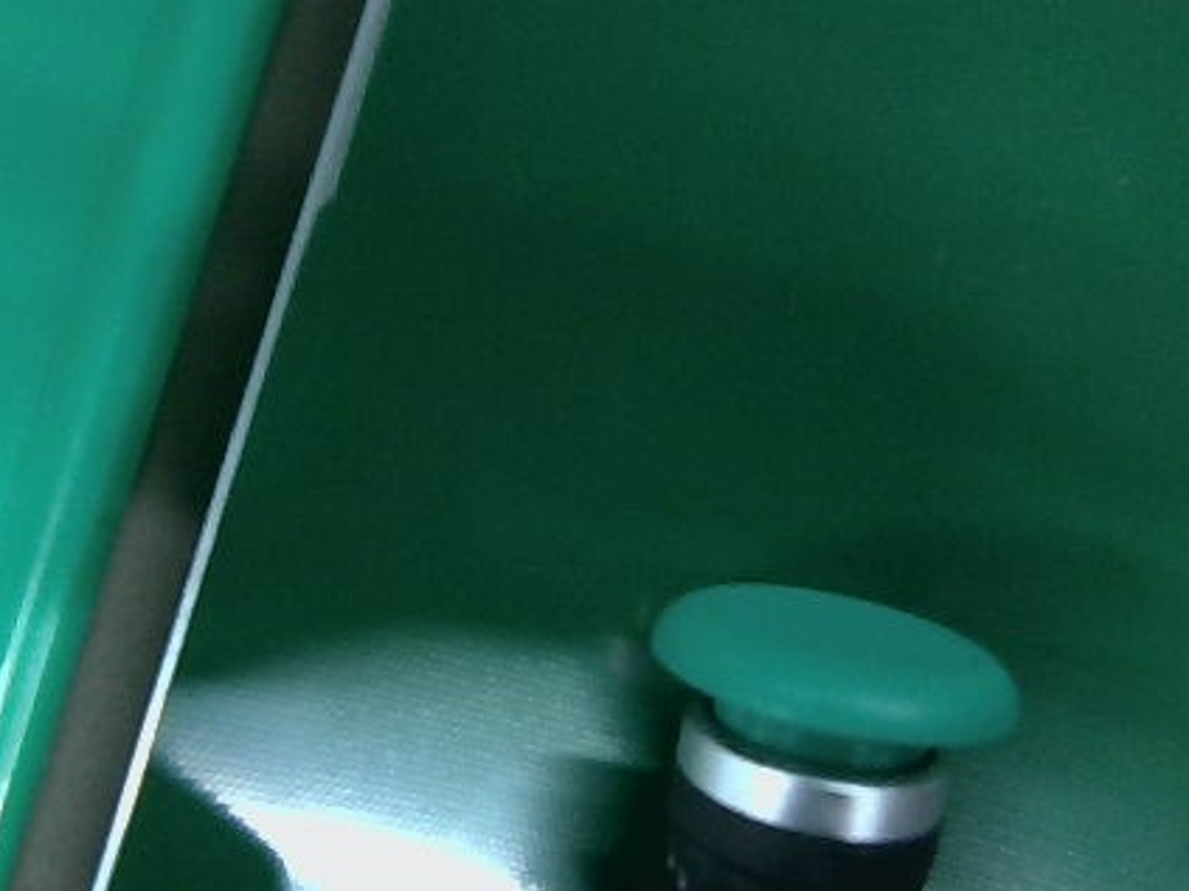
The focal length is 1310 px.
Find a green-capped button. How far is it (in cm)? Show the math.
Position in the image: (827, 678)
Edge pixels: (653, 643), (1015, 715)
Apparent size = sqrt((1015 - 653)^2 + (715 - 643)^2) = 369 px
Real size: about 4.3 cm
Depth = focal length * real size / apparent size = 1310 * 4.3 / 369 = 15.3 cm
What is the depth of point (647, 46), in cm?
14.5
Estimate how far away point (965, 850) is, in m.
0.164
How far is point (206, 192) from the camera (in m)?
0.179
